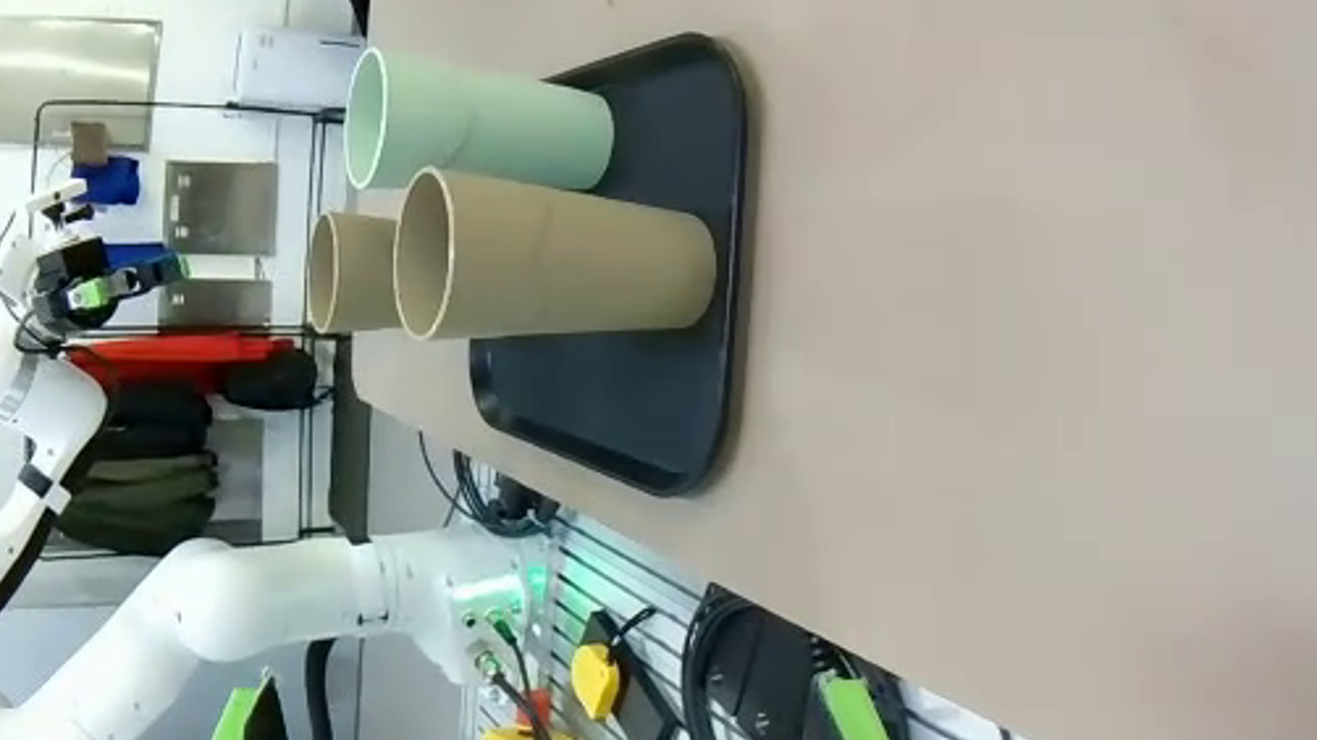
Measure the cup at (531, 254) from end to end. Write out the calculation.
Real span ≈ 17.2 cm
Opposite edges: (394, 254), (714, 254)
Apparent span = 714 - 394 = 320 px
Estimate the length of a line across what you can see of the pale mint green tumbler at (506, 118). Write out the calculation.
Real span ≈ 17.0 cm
Opposite edges: (347, 118), (609, 118)
Apparent span = 609 - 347 = 262 px
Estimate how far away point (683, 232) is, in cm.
49.6
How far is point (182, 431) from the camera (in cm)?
391.8
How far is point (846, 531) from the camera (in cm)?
42.2
